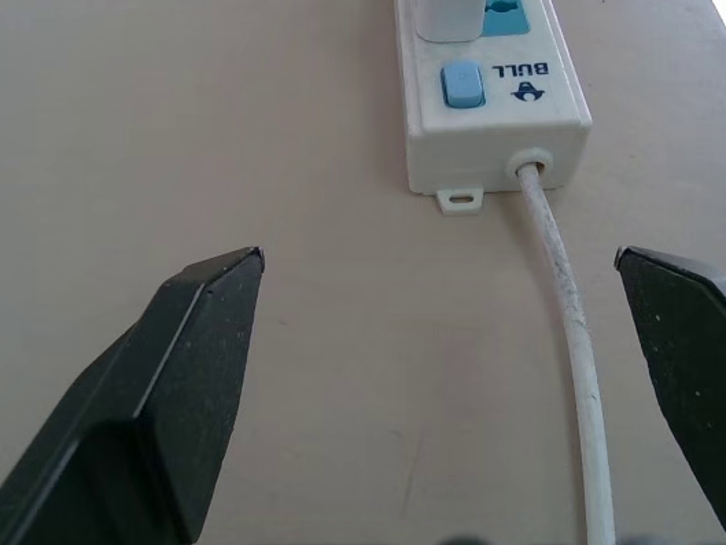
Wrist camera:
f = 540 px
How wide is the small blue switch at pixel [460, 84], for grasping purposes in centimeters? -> 1.2
